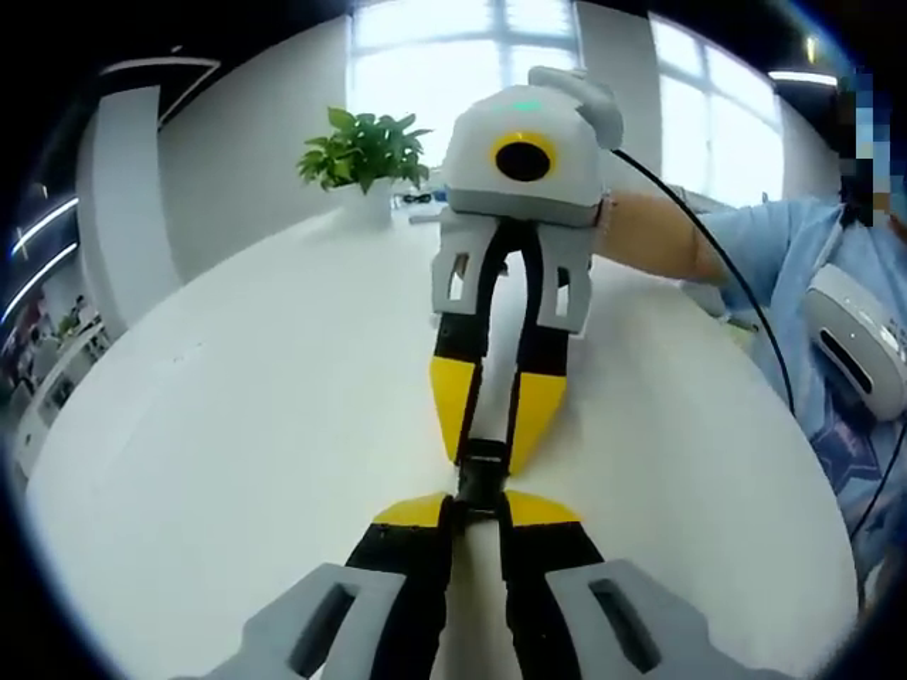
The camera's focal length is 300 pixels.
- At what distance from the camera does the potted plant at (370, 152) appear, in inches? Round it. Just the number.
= 24
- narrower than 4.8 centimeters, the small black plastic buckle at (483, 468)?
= yes
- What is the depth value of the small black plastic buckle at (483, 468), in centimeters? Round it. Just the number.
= 13
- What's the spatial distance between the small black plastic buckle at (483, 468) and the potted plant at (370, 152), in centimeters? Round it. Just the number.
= 78
